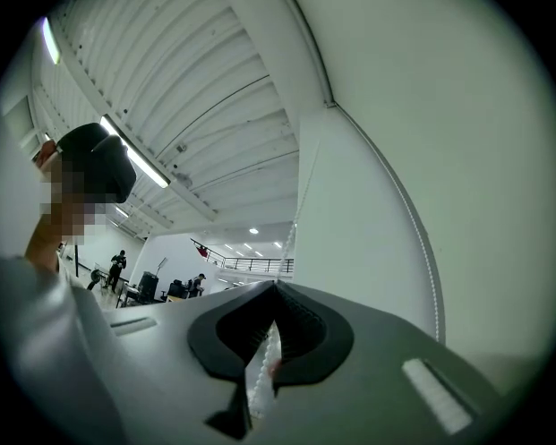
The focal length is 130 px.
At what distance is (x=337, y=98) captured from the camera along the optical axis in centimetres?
48.6

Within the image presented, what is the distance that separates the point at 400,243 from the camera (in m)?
0.17

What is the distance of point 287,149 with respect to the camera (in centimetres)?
120.9

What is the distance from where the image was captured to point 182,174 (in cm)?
114.6

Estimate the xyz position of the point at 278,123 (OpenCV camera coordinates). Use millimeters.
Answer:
(8, -850, 994)

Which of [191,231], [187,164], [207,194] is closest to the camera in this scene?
[187,164]

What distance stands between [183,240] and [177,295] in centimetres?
200.4

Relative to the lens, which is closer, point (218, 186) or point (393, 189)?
point (393, 189)

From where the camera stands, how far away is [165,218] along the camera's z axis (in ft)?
9.52

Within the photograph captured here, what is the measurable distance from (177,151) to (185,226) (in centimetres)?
181.8

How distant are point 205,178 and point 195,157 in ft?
1.13

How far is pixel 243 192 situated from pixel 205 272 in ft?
15.74

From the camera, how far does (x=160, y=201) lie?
88.94 inches

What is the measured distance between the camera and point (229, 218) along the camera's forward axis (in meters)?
2.14

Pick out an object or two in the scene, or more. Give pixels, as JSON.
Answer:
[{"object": "beads", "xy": [263, 372]}, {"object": "chain", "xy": [428, 261]}]

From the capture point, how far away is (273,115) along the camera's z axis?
3.092 feet

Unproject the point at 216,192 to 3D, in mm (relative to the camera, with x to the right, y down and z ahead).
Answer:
(-913, -447, 1861)

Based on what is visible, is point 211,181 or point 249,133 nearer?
point 249,133
